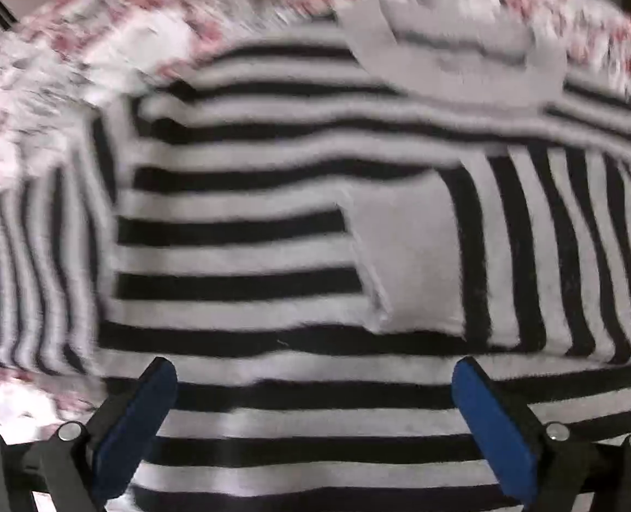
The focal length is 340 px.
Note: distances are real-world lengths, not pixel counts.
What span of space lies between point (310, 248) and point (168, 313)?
7.7 centimetres

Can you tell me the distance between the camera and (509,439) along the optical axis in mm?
65

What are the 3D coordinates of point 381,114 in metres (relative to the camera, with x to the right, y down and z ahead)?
(0.037, -0.080, 0.175)

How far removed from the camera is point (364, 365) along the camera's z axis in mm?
143

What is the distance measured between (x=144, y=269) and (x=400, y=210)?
133 mm

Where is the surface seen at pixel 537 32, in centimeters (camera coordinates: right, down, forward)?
(17.3, -17.7, 17.5)

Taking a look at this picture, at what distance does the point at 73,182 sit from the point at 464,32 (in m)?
0.287

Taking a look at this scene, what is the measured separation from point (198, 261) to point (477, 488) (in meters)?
0.183

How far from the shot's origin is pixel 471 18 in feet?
0.595

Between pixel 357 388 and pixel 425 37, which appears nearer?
pixel 357 388

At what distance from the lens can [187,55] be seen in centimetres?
20.0

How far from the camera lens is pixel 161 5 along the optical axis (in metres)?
0.201

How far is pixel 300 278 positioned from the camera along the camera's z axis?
0.156 meters

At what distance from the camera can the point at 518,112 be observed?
0.562ft

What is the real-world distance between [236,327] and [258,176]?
77 millimetres

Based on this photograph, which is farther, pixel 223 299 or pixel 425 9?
pixel 425 9

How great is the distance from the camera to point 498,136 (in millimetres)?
171

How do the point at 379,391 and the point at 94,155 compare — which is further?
the point at 94,155

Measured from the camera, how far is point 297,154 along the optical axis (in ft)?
0.561

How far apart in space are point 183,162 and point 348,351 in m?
0.127

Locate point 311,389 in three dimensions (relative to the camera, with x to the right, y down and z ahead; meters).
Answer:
(-0.002, 0.060, 0.142)
